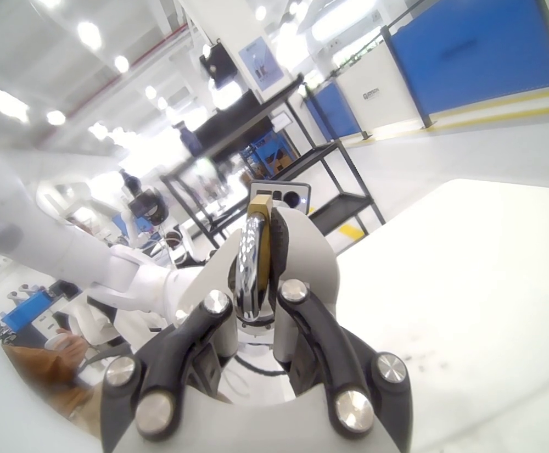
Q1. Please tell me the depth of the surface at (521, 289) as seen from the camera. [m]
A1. 0.35 meters

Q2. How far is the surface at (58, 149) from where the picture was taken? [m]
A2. 4.28 meters

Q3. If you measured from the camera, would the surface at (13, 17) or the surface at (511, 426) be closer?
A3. The surface at (511, 426)

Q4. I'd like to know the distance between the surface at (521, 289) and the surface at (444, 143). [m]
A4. 2.51 meters

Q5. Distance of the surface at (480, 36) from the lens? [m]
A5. 2.04 meters

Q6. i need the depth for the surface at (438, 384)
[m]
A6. 0.32 meters

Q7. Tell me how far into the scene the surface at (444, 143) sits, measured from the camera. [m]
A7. 2.40 meters

